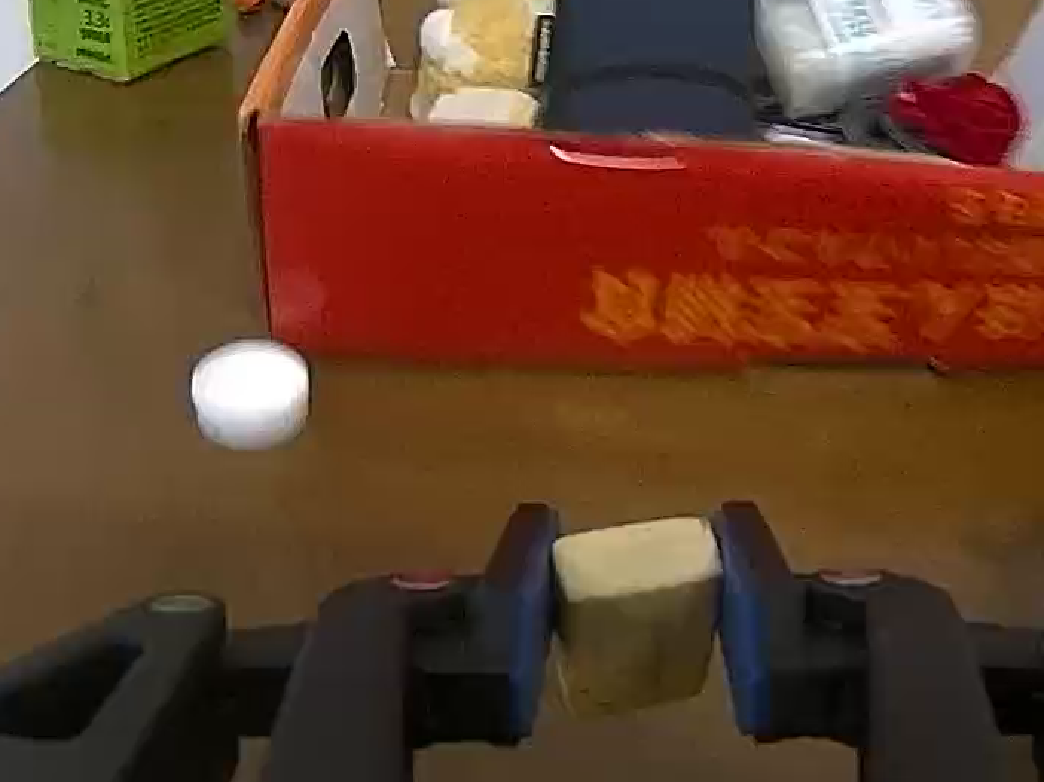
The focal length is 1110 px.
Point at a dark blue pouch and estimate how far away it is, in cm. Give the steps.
Pixel: (652, 43)
Endpoints: (550, 36), (760, 50)
Size in pixels = sqrt((760 - 550)**2 + (50 - 36)**2) = 210 px
Actual size ~ 6.9 cm
Depth = focal length * actual size / size in pixels = 1110 * 6.9 / 210 = 36.5 cm
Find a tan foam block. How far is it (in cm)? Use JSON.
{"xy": [631, 607], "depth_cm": 12.5}
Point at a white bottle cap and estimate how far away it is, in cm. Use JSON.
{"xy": [249, 394], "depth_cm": 25.9}
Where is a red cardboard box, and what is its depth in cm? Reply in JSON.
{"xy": [772, 257], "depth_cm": 28.5}
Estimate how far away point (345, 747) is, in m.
0.071
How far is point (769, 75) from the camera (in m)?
0.450
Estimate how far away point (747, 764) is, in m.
0.194
